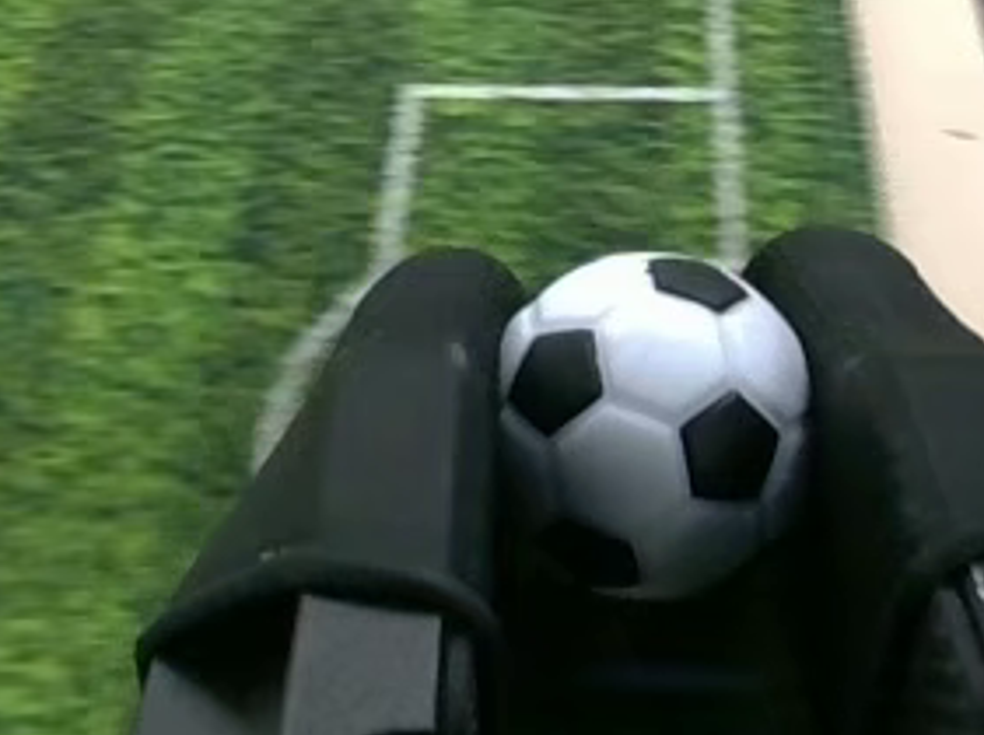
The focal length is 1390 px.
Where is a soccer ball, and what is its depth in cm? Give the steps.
Location: (656, 372)
Opposite edges: (654, 257), (654, 596)
Apparent size = 596 - 257 = 339 px
Real size ≈ 2.0 cm
Distance = focal length * real size / apparent size = 1390 * 2.0 / 339 = 8.2 cm
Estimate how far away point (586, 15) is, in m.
0.147
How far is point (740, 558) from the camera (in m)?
0.081
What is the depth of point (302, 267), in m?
0.126
